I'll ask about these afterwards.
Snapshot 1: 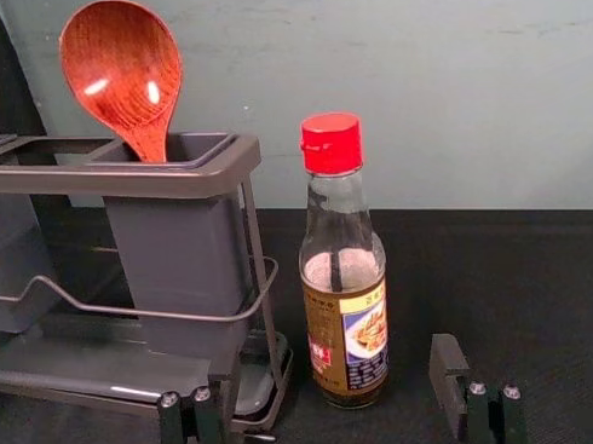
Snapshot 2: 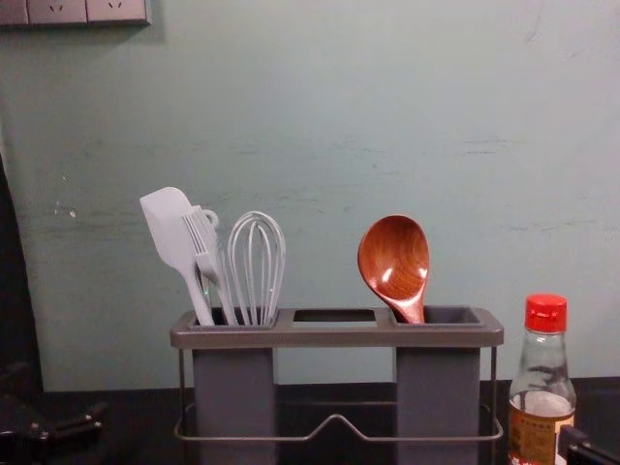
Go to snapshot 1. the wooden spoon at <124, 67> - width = 0.069m.
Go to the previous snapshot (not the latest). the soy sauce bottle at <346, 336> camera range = 0.260m.
